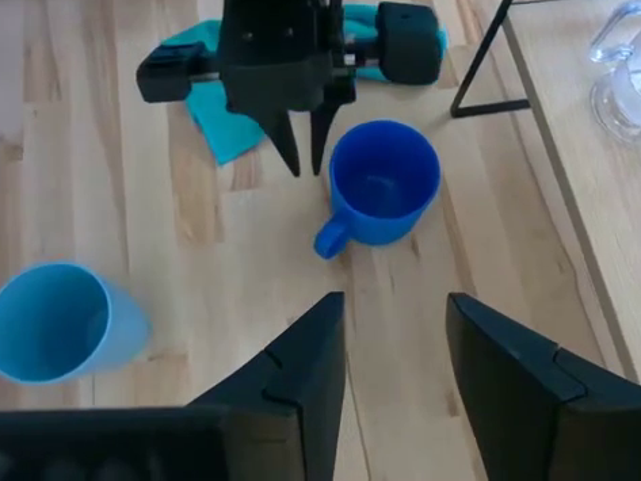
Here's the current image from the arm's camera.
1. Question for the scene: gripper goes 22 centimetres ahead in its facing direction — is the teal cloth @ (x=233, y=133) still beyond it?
yes
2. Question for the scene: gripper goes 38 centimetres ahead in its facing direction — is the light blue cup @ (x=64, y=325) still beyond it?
no
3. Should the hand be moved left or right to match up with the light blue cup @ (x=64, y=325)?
left
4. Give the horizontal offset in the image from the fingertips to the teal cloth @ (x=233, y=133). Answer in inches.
5.5 inches to the left
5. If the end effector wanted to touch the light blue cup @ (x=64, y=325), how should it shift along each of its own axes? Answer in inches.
9.7 inches to the left / 5.1 inches down / 7.8 inches forward
